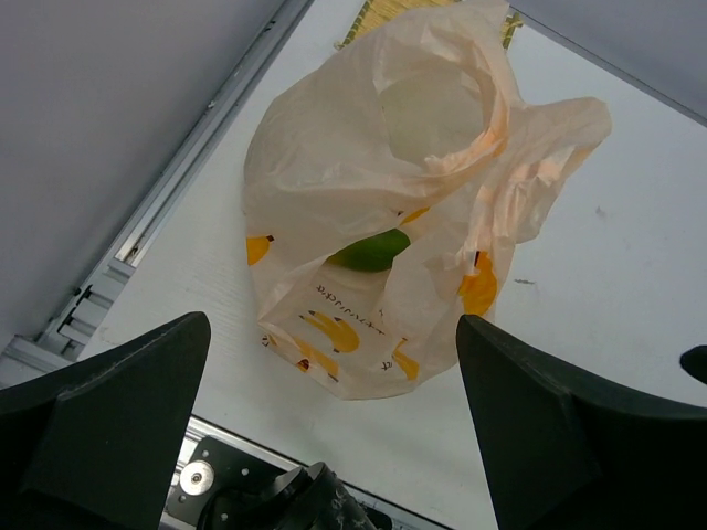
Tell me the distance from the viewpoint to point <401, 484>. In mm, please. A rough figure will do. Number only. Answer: 426
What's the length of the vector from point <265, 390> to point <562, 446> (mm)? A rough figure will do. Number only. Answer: 377
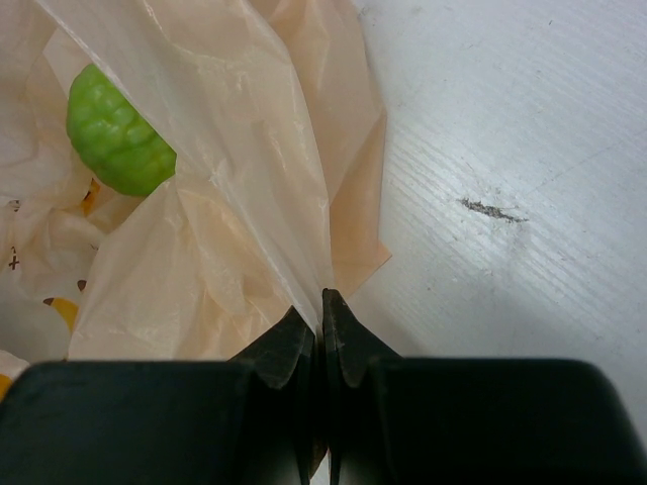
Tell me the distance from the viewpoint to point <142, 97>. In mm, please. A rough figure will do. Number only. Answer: 155
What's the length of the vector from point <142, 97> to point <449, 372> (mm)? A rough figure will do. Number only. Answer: 161
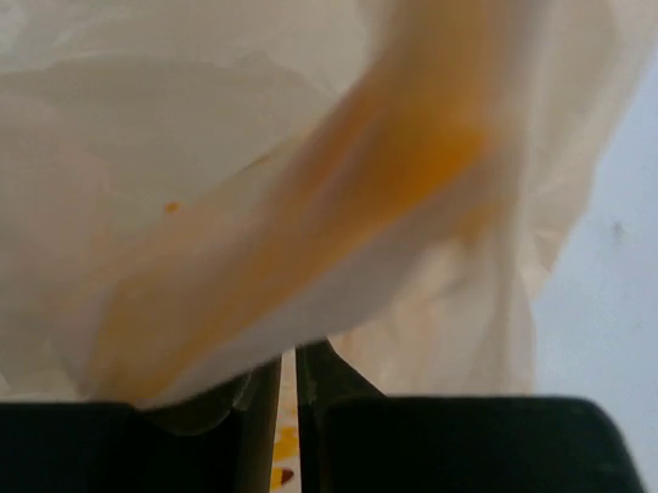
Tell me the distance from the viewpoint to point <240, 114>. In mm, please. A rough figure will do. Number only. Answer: 262
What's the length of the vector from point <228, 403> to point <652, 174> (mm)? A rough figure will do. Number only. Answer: 453
